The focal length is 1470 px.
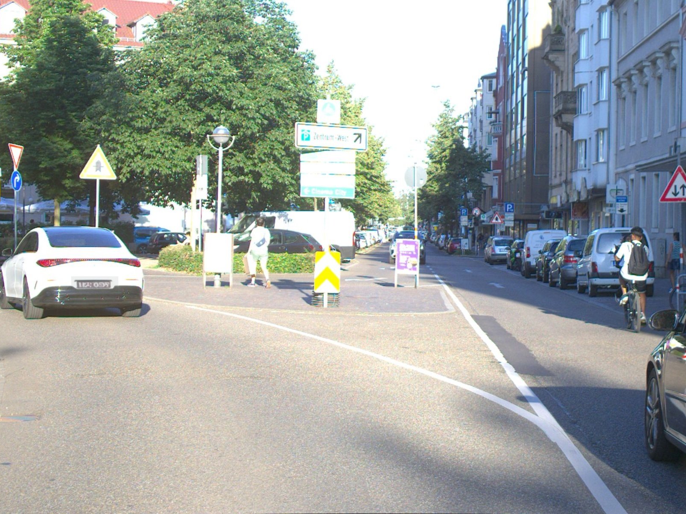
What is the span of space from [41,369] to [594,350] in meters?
7.78

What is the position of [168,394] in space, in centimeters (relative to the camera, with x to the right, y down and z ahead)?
(-161, 126, 1356)

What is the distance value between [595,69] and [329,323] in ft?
172

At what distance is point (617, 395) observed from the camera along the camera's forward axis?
1418 centimetres

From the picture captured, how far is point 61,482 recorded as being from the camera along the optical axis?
29.4 ft

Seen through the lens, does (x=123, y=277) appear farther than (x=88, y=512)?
Yes

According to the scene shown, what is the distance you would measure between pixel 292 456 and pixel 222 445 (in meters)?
0.66

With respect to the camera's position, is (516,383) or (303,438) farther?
(516,383)

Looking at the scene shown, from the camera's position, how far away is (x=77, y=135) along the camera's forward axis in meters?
59.1

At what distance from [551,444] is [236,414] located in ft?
9.77

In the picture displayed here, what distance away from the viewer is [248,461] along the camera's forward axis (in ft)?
32.0

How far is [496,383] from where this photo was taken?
14965mm

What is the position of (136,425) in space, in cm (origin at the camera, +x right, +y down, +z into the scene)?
(-162, 131, 1154)

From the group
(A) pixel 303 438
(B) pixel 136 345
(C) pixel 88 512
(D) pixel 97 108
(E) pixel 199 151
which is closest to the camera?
(C) pixel 88 512

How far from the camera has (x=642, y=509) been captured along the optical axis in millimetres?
8182

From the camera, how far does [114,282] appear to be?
879 inches

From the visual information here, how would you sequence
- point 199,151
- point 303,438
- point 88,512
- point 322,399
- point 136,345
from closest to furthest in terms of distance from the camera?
point 88,512 → point 303,438 → point 322,399 → point 136,345 → point 199,151

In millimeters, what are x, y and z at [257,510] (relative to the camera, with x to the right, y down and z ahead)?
(-474, 1395, 8135)

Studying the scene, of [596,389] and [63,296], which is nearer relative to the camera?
[596,389]

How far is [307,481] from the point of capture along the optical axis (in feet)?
29.9

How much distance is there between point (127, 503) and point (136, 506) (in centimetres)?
7

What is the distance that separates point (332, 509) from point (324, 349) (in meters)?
10.6

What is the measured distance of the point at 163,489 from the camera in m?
8.83
